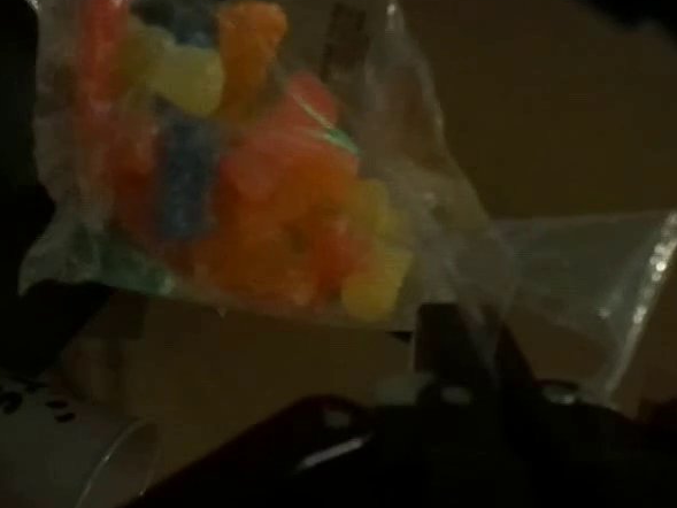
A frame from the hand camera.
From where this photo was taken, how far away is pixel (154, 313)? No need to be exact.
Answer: Estimated at 78 cm.
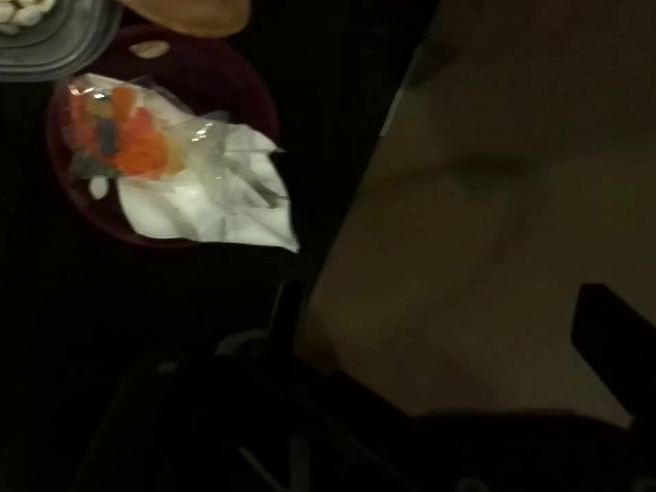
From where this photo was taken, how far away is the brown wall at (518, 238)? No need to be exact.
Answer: Estimated at 40 cm.
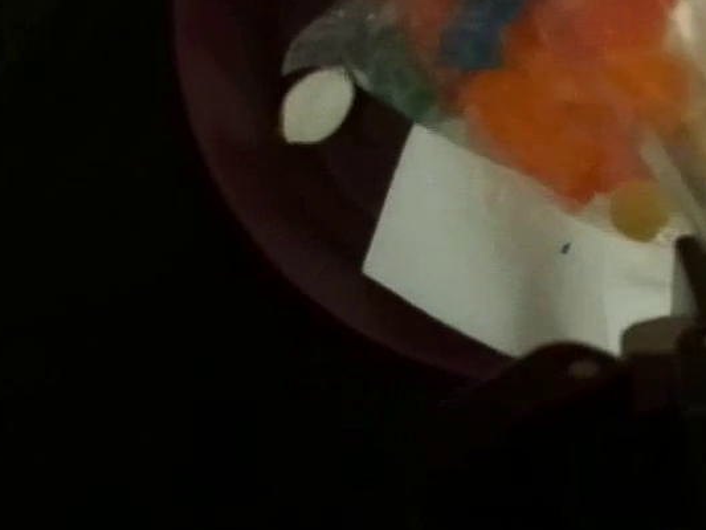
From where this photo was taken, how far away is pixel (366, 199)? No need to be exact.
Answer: Estimated at 24 cm.
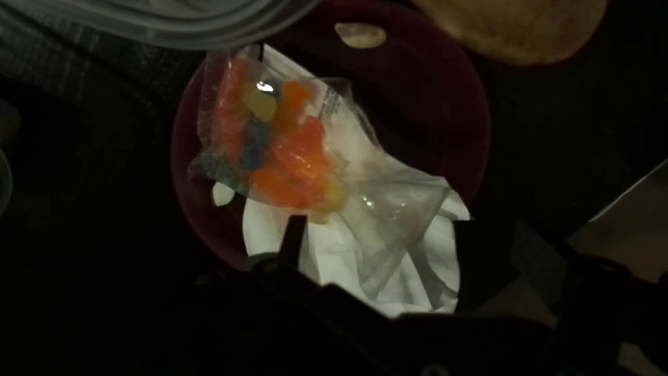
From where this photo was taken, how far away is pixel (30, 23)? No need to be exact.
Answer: Estimated at 18 cm.
